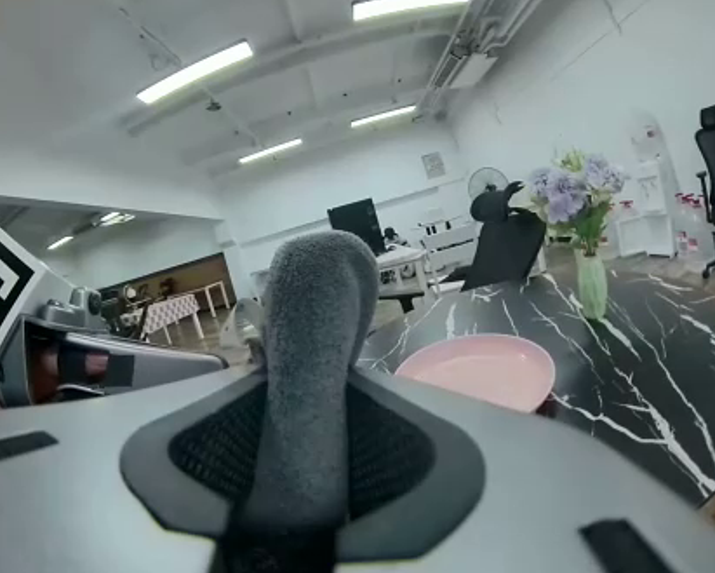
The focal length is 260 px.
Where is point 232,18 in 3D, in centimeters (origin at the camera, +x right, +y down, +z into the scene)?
(-121.4, -275.2, 163.7)

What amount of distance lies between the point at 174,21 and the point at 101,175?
7.899ft

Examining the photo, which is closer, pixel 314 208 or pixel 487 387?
pixel 487 387

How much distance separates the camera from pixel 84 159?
210.4 centimetres

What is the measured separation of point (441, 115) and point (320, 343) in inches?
269.40

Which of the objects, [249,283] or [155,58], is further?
[249,283]

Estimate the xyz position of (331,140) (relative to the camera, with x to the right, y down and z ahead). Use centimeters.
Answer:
(-50.2, -317.0, 511.0)

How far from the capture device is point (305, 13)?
1911 mm

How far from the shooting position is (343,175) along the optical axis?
5.427m

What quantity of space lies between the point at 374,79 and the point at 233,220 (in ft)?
13.785

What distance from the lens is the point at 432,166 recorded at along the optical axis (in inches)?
216.53

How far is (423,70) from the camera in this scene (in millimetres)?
3662

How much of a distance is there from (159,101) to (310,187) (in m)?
3.510

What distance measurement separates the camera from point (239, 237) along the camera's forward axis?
18.010ft

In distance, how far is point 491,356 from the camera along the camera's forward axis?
0.473m

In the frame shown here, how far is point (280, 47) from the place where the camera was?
232.6 centimetres

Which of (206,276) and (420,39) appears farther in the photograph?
(206,276)

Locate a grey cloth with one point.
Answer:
(308, 356)
